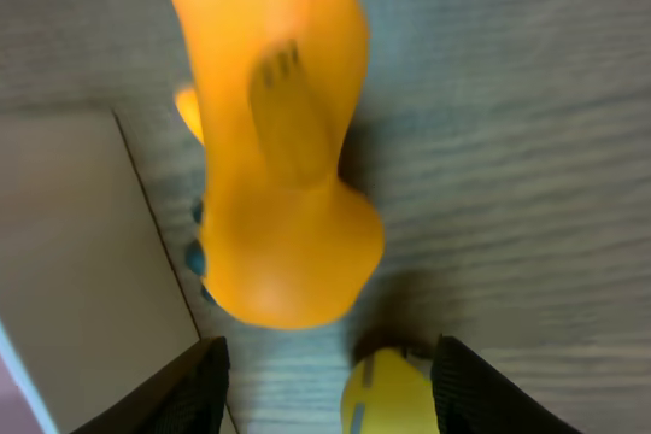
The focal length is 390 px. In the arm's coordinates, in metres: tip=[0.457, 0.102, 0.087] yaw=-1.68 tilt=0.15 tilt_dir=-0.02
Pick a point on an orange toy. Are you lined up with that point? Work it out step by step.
Orange toy: pixel (291, 228)
Spot straight below the gripper: (325, 288)
Gap right in the picture ≈ -0.010 m
Gap up in the picture ≈ 0.022 m
Picture right, in the arm's axes = (cos(yaw), sin(yaw)) = (cos(-1.68), sin(-1.68)) = (-0.109, -0.994)
Picture up, in the arm's axes = (-sin(yaw), cos(yaw)) = (0.994, -0.109)
Move = gap right * picture right + gap up * picture up = -0.010 * (-0.109, -0.994) + 0.022 * (0.994, -0.109) = (0.023, 0.008) m
New position = tip + move = (0.457, 0.102) + (0.023, 0.008) = (0.480, 0.110) m
Length of the move = sqrt(0.023^2 + 0.008^2) = 0.024 m
Lined up (within 0.02 m)? 0.024 >= 0.02, so no
